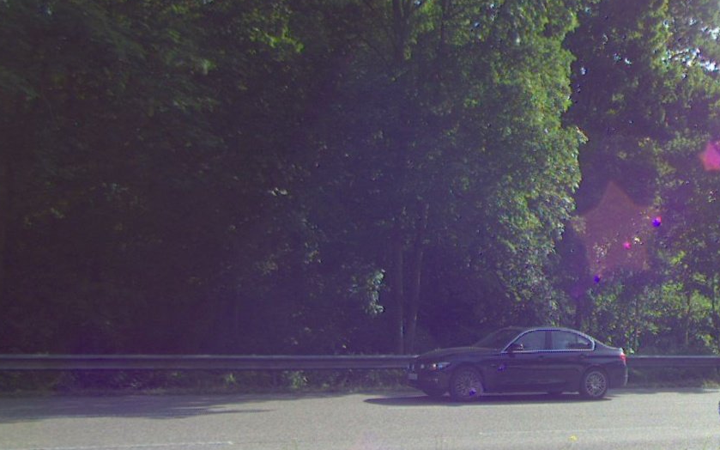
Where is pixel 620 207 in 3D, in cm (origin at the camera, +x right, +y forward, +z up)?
(1087, 3452, 81)

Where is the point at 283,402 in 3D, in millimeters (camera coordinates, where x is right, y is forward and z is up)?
(-1202, 14044, -2765)

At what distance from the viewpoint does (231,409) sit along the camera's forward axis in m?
12.7

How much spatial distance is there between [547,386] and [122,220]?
561 inches

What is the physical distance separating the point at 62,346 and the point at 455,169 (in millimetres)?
10079

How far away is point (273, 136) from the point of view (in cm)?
2018

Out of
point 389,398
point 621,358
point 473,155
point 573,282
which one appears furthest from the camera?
point 573,282

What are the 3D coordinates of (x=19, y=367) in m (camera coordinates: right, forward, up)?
(-6.75, 18.67, -2.84)

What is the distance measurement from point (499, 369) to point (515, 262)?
398 inches

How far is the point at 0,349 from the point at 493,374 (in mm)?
8977

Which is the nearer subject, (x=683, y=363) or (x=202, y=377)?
(x=202, y=377)

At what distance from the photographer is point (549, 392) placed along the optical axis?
647 inches

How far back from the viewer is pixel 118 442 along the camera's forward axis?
906 cm

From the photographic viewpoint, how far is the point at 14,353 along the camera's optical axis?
1693 cm

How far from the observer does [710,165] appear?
27568 mm

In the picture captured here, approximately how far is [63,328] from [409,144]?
9.12 m

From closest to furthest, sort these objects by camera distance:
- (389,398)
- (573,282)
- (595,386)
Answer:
(389,398) → (595,386) → (573,282)

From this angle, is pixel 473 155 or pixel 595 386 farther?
pixel 473 155

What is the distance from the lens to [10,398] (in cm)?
1448

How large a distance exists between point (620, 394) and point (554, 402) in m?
2.41

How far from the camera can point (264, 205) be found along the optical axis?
23.0m

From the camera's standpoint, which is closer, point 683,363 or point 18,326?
point 18,326

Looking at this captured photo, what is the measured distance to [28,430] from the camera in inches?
397
